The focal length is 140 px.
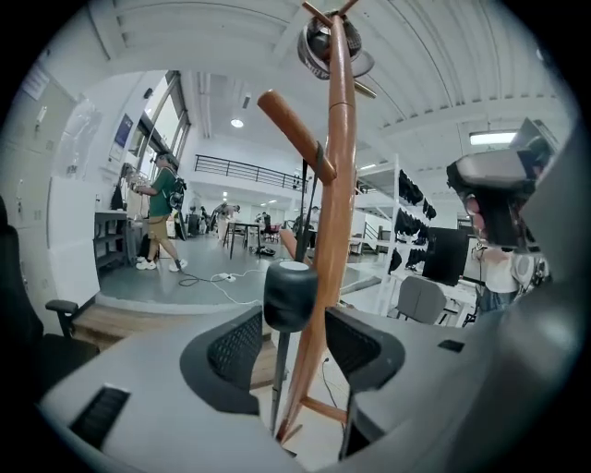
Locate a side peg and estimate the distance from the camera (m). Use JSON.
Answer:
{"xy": [294, 132], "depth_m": 0.092}

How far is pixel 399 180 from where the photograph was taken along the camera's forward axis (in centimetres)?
121.2

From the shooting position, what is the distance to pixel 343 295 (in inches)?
74.23

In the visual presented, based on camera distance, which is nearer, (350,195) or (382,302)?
(350,195)

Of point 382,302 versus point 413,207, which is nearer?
point 382,302

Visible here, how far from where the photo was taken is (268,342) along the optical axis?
102.8 centimetres

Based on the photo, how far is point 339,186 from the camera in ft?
0.396

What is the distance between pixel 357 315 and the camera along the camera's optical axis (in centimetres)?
7.4

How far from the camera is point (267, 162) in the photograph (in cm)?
590.0

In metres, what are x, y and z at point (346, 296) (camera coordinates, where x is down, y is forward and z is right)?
(0.862, 1.863, 0.735)

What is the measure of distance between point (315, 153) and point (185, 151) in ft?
20.332

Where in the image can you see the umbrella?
(291, 297)

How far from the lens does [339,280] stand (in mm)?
129

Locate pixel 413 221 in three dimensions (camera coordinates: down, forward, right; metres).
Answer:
(-0.191, 1.409, 1.439)

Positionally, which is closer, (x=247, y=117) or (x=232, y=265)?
(x=232, y=265)

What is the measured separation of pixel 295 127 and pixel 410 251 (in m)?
2.194

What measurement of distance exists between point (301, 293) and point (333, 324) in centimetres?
3.0

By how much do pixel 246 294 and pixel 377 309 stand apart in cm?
149.2

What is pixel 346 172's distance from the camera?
0.120 metres
